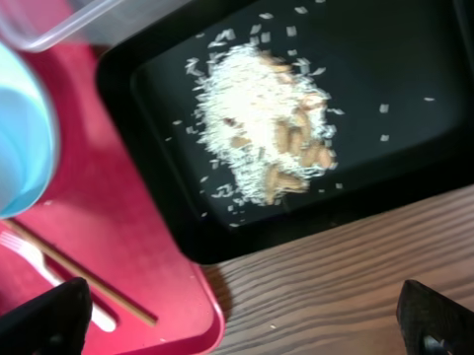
**Question:** Does pointing the jaws straight at the black tray at column 406, row 50 require an upward or a downward shift in the gripper camera image?
A) down B) up
**Answer:** B

**Question:** Measured only along the gripper's pointing direction, how far away from the fingertips is the large red serving tray at column 94, row 216?
A) 8.1 inches B) 3.9 inches
**Answer:** A

**Question:** What's the forward offset of the black tray at column 406, row 50 from the fingertips along the tool axis?
A) 7.0 inches B) 13.6 inches C) 26.4 inches D) 3.6 inches
**Answer:** A

**Question:** Checking: how far is the white fork from my camera right now?
A) 6.3 inches B) 13.7 inches C) 9.3 inches
**Answer:** B

**Question:** If I wanted my jaws lined up with the large red serving tray at column 94, row 216, how far would I slide sideways?
A) 6.1 inches to the left B) 6.1 inches to the right
**Answer:** A

**Question:** What left-right shift would put the TCP in line with the black tray at column 406, row 50?
A) 4.6 inches to the left B) 4.6 inches to the right
**Answer:** B

**Question:** do i go right to grab the white fork?
A) No B) Yes
**Answer:** A

